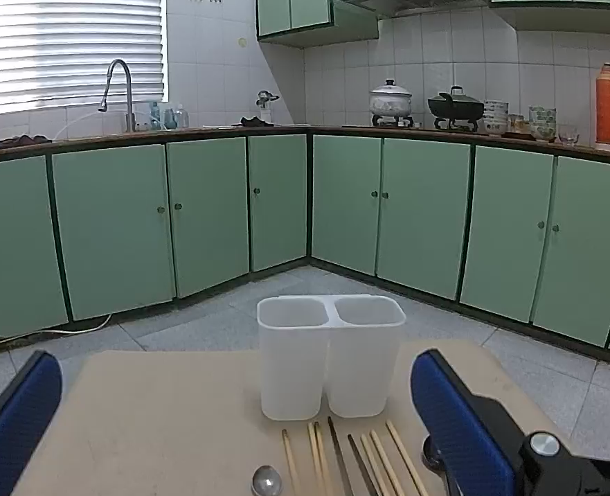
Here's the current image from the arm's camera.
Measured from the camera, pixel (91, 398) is 0.44 m away.
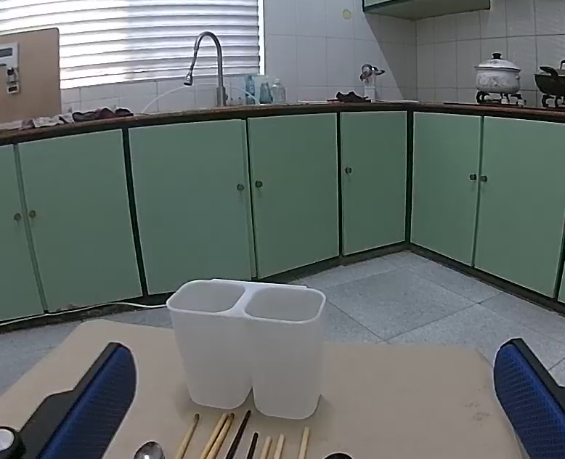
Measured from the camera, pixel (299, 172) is 1.93 m away.
